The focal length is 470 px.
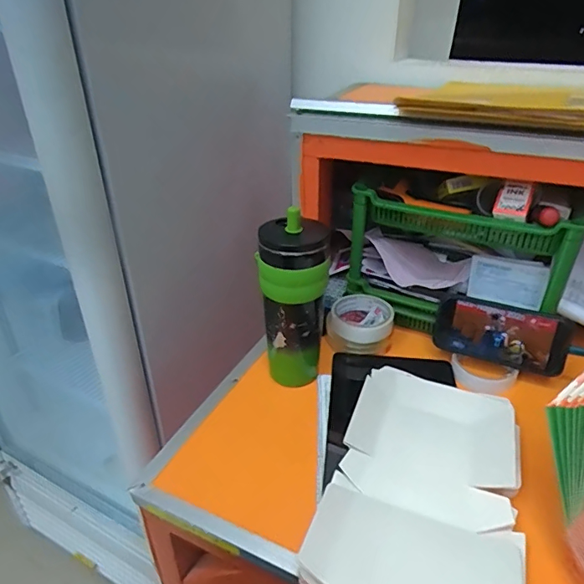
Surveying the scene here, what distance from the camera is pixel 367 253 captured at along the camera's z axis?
2.516 feet

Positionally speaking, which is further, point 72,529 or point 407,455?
point 72,529

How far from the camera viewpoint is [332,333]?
712 millimetres

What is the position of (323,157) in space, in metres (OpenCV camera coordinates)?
(0.043, -0.184, 0.644)

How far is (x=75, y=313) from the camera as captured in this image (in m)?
1.073

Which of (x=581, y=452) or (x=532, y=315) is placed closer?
(x=581, y=452)

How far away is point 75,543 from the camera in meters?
1.117

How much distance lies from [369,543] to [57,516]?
0.980 meters

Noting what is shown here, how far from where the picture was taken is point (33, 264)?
947 mm

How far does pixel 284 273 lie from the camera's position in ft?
1.798

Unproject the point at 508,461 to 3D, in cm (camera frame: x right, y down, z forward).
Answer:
(22.2, 17.4, 48.4)

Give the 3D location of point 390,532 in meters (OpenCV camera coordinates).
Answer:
(0.091, 0.222, 0.435)

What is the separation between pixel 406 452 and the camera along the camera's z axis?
505mm

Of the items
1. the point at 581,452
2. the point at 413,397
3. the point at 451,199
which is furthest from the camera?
the point at 451,199

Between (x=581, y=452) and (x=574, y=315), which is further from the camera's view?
(x=574, y=315)

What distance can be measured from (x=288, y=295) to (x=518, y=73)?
1.881 ft

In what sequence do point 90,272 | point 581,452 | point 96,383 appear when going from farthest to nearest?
1. point 96,383
2. point 90,272
3. point 581,452

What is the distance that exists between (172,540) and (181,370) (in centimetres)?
84.9

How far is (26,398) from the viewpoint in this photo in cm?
106.4

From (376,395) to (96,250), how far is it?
2.193 ft

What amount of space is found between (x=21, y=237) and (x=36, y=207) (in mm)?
109

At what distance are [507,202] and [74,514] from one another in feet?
3.606

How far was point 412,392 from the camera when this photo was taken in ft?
1.870
